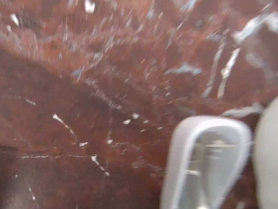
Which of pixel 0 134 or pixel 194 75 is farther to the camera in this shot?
pixel 194 75

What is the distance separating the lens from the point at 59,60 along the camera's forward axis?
11.0 centimetres

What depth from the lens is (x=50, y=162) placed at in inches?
3.92

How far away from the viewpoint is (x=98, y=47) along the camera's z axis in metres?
0.12

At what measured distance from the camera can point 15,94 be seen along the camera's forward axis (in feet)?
0.32

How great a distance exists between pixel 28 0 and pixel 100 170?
9.7 cm

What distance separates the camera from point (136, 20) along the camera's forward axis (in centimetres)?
13.0

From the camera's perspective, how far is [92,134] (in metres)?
0.11

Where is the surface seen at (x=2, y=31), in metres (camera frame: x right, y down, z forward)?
(-0.073, -0.037, 0.101)

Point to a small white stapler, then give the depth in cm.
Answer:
(206, 164), 10.3 cm

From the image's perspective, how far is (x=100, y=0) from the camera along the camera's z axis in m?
0.12

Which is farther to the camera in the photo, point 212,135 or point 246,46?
point 246,46

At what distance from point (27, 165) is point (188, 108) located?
0.318ft

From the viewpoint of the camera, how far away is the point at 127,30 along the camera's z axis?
126 mm

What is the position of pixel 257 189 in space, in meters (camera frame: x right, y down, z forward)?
(0.070, 0.049, 0.140)

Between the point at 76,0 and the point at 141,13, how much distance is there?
0.04m

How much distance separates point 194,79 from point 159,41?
30 millimetres

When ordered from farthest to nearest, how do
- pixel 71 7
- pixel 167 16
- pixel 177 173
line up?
pixel 167 16, pixel 71 7, pixel 177 173
